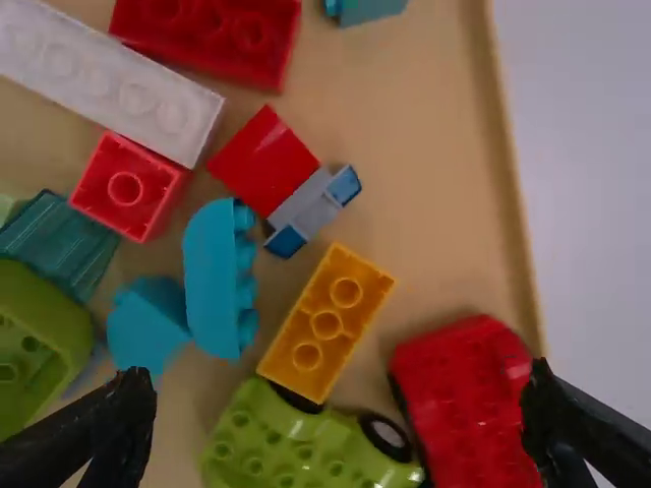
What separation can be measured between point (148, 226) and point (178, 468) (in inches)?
5.14

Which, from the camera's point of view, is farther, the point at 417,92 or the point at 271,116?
the point at 417,92

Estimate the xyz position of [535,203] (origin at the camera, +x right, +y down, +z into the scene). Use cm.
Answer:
(9.6, -2.1, 18.9)

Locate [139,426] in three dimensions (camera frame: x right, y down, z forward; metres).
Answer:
(-0.042, 0.039, 0.086)

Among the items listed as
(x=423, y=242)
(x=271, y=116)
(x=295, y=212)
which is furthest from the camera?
(x=423, y=242)

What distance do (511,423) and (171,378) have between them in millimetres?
159

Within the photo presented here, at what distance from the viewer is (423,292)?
190 millimetres

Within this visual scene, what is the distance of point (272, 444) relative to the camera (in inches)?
6.79

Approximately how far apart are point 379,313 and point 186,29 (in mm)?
142

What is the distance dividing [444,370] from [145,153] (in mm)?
151

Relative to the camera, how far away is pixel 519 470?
18.0 centimetres

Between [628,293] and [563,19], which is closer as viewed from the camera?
[563,19]

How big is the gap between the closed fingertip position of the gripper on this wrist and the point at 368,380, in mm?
106

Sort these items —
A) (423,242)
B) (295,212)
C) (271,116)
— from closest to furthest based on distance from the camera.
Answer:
(271,116), (295,212), (423,242)

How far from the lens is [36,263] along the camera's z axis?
0.489ft

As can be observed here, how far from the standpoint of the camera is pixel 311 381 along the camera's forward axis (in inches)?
6.66

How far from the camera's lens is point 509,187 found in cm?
18.4

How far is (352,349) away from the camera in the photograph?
0.167 meters

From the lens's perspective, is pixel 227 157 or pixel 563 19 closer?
pixel 227 157

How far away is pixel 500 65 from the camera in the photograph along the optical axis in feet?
0.575

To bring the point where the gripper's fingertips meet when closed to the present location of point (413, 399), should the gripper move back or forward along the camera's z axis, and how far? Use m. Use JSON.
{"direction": "forward", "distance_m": 0.077}

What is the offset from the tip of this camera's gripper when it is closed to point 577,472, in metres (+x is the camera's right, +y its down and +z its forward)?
(0.049, 0.011, -0.015)

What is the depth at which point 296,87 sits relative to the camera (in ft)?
0.562

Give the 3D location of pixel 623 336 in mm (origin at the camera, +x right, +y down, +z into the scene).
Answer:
(148, 45, 202)

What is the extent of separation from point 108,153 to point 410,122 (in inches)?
4.88

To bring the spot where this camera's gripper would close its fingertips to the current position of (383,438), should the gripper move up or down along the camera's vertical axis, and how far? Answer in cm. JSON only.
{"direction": "down", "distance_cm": 5.2}
